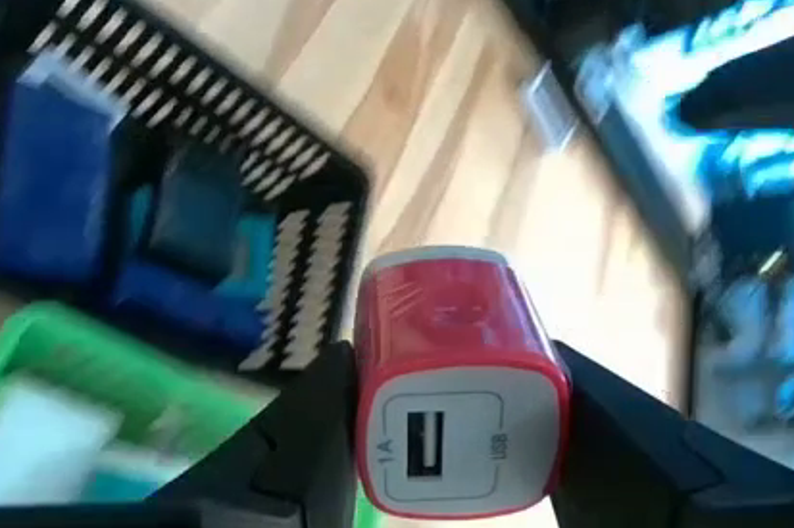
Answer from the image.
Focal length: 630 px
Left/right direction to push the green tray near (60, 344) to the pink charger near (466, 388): right.
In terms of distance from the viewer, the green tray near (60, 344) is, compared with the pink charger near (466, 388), farther.
